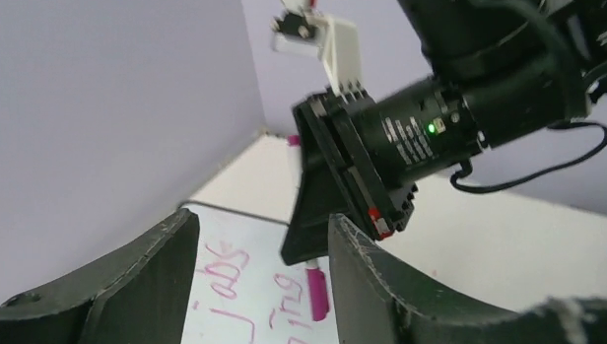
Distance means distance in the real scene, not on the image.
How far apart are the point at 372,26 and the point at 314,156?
1.774ft

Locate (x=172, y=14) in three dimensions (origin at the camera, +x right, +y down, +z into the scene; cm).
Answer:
(-22.9, -27.6, 73.1)

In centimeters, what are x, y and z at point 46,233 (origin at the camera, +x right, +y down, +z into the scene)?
(-40.3, 9.6, 64.0)

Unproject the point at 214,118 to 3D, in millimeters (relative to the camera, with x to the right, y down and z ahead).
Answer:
(-189, -112, 891)

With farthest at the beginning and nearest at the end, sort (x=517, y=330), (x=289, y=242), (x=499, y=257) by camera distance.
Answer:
(x=499, y=257) → (x=289, y=242) → (x=517, y=330)

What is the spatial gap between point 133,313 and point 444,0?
7.34 inches

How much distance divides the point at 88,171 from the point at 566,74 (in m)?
0.67

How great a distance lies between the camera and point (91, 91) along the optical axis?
641 mm

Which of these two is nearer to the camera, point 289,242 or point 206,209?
point 289,242

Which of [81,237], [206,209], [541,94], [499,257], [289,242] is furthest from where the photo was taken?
[81,237]

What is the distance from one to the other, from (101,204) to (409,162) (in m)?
0.62

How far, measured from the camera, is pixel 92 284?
0.08m

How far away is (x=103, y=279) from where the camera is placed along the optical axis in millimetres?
83

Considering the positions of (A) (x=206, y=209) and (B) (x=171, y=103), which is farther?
(B) (x=171, y=103)

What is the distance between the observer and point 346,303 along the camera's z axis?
107mm

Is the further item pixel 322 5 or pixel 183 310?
pixel 322 5

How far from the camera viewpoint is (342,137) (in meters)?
0.26

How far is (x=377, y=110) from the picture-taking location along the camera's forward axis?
26.2 centimetres

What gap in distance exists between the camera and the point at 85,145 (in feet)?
2.15

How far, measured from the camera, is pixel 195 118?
2.767 feet

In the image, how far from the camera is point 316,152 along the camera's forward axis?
0.919ft

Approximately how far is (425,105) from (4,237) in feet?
2.04

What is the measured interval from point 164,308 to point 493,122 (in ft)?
0.65
